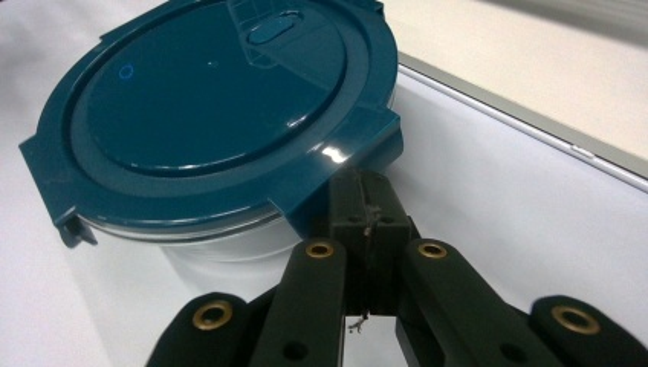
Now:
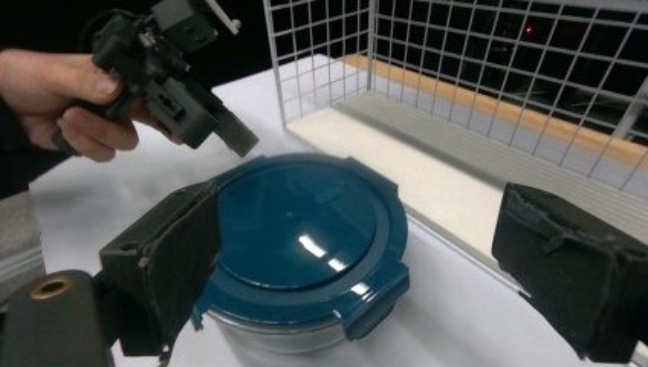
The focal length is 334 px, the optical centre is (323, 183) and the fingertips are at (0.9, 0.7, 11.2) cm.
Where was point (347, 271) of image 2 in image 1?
[298, 132]
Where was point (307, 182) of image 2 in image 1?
[243, 16]
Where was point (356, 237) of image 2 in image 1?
[314, 82]
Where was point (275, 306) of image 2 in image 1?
[184, 197]
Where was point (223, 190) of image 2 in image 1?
[123, 45]
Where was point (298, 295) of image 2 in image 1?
[220, 178]
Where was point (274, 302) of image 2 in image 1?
[182, 191]
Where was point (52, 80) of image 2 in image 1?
out of view
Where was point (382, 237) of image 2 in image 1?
[356, 78]
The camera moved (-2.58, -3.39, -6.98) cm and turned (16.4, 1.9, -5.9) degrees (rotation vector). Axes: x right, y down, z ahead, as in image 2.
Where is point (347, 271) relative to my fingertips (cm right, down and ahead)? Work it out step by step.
Match in image 1: (298, 132)
Lens distortion: small
Corrected for the turn = (298, 132) rotated by (-16.4, -1.9, 5.9) degrees = (287, 225)
Parallax in x = 287 − 347 = -60 px
Pixels from centre = 287 − 323 = -36 px
Depth = (focal length × move right − pixels from centre × move ahead) ÷ parallax = (334 × (-2.58) − (-36) × (-6.98)) ÷ (-60) = (-861.72 − 251.28) ÷ (-60) = -1113 ÷ (-60) = 18.6 cm
Right of the camera = (x − centre x) × depth ÷ focal length = (347 − 323) × 18.6 ÷ 334 = 1.3 cm
Down from the camera = (y − centre y) × depth ÷ focal length = (271 − 183) × 18.6 ÷ 334 = 4.9 cm
Offset = (right, down, depth) − fingertips = (1.3, 4.9, 18.6) − (0.9, 0.7, 11.2) = (0.4, 4.2, 7.4) cm
Is that point where the fingertips would close? no
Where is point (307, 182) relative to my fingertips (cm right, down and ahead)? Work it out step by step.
Match in image 1: (243, 16)
Lens distortion: small
Corrected for the turn = (243, 16) rotated by (-16.4, -1.9, 5.9) degrees = (251, 115)
Parallax in y = 115 − 182 = -67 px
Pixels from centre = 115 − 183 = -68 px
Depth = (focal length × move down − pixels from centre × move ahead) ÷ parallax = (334 × (-3.39) − (-68) × (-6.98)) ÷ (-67) = (-1132.26 − 474.64) ÷ (-67) = -1606.9 ÷ (-67) = 24.0 cm
Right of the camera = (x − centre x) × depth ÷ focal length = (307 − 323) × 24.0 ÷ 334 = -1.1 cm
Down from the camera = (y − centre y) × depth ÷ focal length = (182 − 183) × 24.0 ÷ 334 = -0.1 cm
Offset = (right, down, depth) − fingertips = (-1.1, -0.1, 24.0) − (0.9, 0.7, 11.2) = (-2.0, -0.8, 12.8) cm
Is that point where the fingertips would close? no
